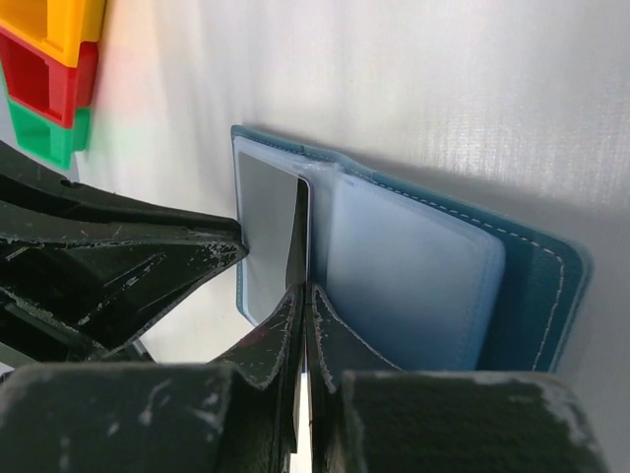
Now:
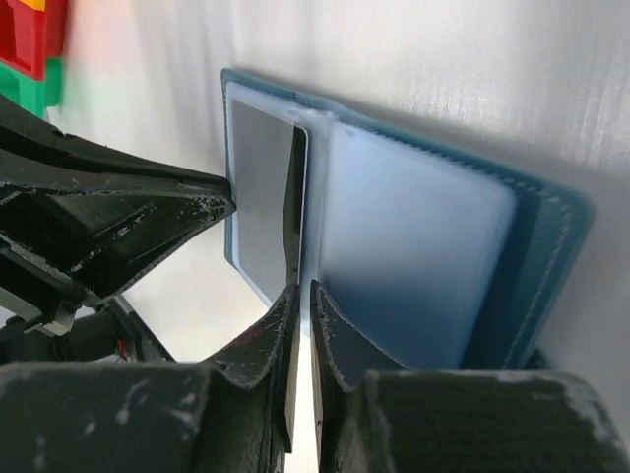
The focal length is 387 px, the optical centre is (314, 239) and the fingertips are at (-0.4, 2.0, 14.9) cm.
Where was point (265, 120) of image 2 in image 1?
[272, 172]
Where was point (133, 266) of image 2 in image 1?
[142, 315]
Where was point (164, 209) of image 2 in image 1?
[174, 257]
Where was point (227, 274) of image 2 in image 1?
[238, 322]
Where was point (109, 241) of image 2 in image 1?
[118, 292]
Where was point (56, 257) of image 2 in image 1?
[63, 311]
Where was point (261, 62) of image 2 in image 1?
[275, 119]
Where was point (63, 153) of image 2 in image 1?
[72, 203]
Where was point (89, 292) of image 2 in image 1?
[96, 344]
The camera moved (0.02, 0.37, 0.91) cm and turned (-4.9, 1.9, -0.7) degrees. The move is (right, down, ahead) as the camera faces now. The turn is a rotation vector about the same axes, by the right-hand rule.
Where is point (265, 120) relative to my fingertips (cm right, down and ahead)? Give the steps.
Same point in image 1: (272, 172)
Lens distortion: small
Without the rotation = (272, 172) rotated by (4.9, -1.9, 0.7) degrees = (259, 136)
Disparity in y = 136 - 120 = 16 px
Pixels from centre = 136 - 239 = -103 px
Depth = (focal length × move down - pixels from centre × move ahead) / disparity = (387 × 0.37 - (-103) × 0.91) / 16 = (143.19 - (-93.73)) / 16 = 236.92 / 16 = 14.8 cm
Right of the camera = (x - centre x) × depth / focal length = (265 - 314) × 14.8 / 387 = -1.9 cm
Down from the camera = (y - centre y) × depth / focal length = (120 - 239) × 14.8 / 387 = -4.6 cm
From the fingertips = (right, down, depth) - fingertips = (-1.9, -4.6, 14.8) - (-0.4, 2.0, 14.9) = (-1.5, -6.6, -0.1) cm
Between the fingers? no
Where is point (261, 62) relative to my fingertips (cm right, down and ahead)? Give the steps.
Same point in image 1: (275, 119)
Lens distortion: small
Without the rotation = (275, 119) rotated by (4.9, -1.9, 0.7) degrees = (262, 81)
Disparity in y = 81 - 62 = 19 px
Pixels from centre = 81 - 239 = -158 px
Depth = (focal length × move down - pixels from centre × move ahead) / disparity = (387 × 0.37 - (-158) × 0.91) / 19 = (143.19 - (-143.78)) / 19 = 286.97 / 19 = 15.1 cm
Right of the camera = (x - centre x) × depth / focal length = (261 - 314) × 15.1 / 387 = -2.1 cm
Down from the camera = (y - centre y) × depth / focal length = (62 - 239) × 15.1 / 387 = -6.9 cm
From the fingertips = (right, down, depth) - fingertips = (-2.1, -6.9, 15.1) - (-0.4, 2.0, 14.9) = (-1.7, -8.9, 0.2) cm
Between the fingers? no
